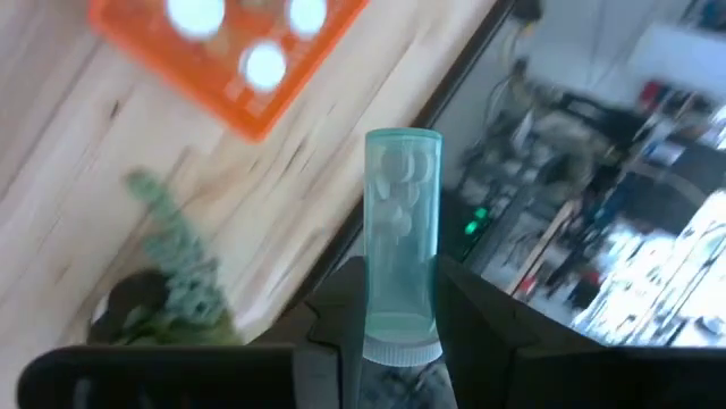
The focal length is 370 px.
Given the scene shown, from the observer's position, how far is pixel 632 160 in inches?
118.58

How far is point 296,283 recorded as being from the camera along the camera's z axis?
0.475 m

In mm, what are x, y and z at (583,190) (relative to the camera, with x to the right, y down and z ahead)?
(1838, -144, 3085)

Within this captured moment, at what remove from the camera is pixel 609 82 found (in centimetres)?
310.3

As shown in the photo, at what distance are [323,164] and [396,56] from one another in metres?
0.136

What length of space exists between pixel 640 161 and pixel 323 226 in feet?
11.309

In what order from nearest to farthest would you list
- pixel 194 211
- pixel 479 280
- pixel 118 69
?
pixel 479 280 < pixel 118 69 < pixel 194 211

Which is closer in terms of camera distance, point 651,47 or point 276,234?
point 276,234

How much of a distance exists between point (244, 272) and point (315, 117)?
0.177 m

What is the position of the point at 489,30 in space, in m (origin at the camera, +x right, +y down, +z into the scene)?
(0.161, -0.228, 0.474)

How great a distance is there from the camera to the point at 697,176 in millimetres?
2863

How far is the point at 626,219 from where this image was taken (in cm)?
298.2

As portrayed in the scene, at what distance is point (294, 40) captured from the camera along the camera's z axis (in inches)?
8.79

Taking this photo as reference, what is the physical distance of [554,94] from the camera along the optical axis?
3162 millimetres

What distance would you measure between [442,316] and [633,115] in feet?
12.340

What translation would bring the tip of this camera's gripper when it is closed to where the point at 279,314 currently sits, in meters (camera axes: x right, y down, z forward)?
(-0.123, 0.121, 0.376)

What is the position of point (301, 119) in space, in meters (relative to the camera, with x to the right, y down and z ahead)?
(-0.058, -0.080, 0.336)

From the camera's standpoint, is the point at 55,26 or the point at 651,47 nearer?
the point at 55,26

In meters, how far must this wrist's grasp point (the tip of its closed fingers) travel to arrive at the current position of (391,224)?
0.020

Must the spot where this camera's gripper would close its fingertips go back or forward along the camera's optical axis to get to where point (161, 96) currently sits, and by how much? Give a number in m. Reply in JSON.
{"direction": "forward", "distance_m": 0.129}

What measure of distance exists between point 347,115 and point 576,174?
3.276 meters

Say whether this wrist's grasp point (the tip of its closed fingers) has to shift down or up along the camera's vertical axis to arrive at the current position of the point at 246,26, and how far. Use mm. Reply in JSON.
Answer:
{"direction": "up", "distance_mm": 121}

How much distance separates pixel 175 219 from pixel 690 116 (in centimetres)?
389.5

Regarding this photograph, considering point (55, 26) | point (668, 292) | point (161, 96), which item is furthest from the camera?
point (668, 292)

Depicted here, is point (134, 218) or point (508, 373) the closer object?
point (508, 373)

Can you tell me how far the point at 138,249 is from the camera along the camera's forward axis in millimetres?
282

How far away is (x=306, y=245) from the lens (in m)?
0.447
